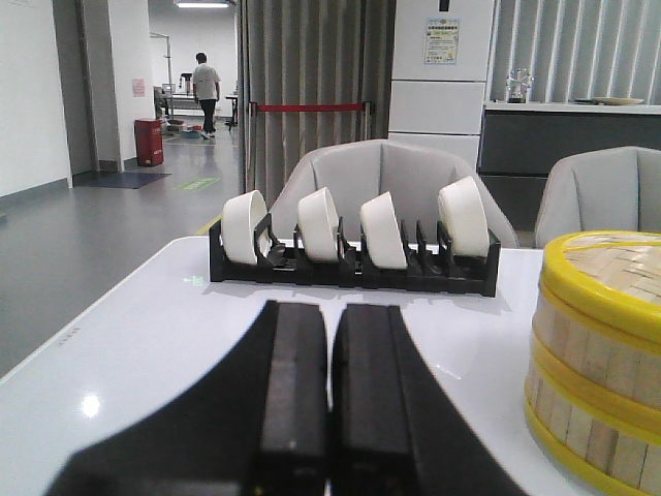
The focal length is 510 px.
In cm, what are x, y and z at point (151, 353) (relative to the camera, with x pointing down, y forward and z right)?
(13.4, 52.8, -18.7)

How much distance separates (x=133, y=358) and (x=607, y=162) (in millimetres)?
965

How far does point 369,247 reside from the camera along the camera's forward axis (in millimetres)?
696

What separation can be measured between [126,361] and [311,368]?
476 millimetres

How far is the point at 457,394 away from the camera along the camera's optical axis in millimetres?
476

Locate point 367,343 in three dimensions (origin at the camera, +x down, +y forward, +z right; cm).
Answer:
(2.4, 10.4, 0.7)

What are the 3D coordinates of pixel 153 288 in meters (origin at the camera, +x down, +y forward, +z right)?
(0.087, 0.692, -0.242)

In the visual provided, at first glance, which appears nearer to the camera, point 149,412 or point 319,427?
point 319,427

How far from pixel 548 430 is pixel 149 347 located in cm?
39.1

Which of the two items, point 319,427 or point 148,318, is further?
point 148,318

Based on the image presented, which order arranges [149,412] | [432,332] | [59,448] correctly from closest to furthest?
[59,448]
[149,412]
[432,332]

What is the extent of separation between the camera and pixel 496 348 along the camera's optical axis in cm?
56.1

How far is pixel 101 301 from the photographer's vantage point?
64.8 cm

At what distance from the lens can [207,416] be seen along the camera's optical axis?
3.15 inches

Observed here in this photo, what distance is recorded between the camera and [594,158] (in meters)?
1.048

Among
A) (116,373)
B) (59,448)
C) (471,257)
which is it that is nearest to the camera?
(59,448)

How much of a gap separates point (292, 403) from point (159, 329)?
0.537 meters

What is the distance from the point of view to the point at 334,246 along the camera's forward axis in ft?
2.321

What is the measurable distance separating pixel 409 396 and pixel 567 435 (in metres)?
0.360

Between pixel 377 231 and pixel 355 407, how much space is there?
60.5 cm

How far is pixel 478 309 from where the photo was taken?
662 millimetres

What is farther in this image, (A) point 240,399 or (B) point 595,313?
(B) point 595,313

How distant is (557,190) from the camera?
1.016m
